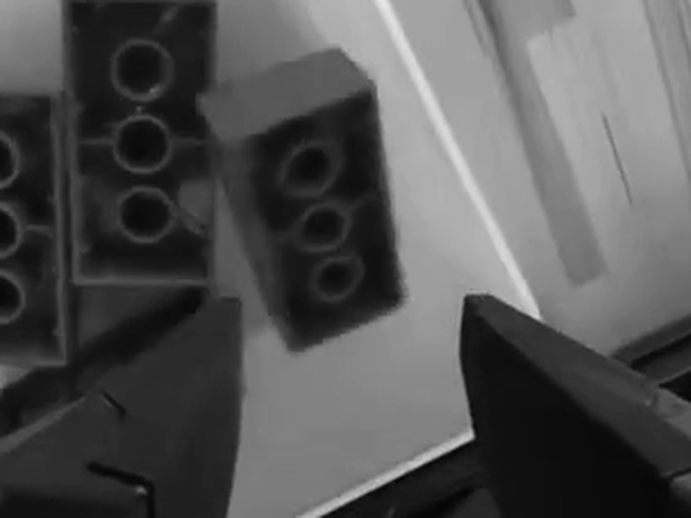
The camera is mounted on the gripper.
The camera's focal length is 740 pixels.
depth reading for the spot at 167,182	14.2 centimeters.
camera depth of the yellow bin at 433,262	20.2 centimeters.
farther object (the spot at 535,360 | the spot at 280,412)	The spot at 280,412.
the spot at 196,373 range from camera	7.9 centimeters.
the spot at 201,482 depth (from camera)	7.7 centimeters.
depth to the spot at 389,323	20.5 centimeters.
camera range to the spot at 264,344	20.2 centimeters.
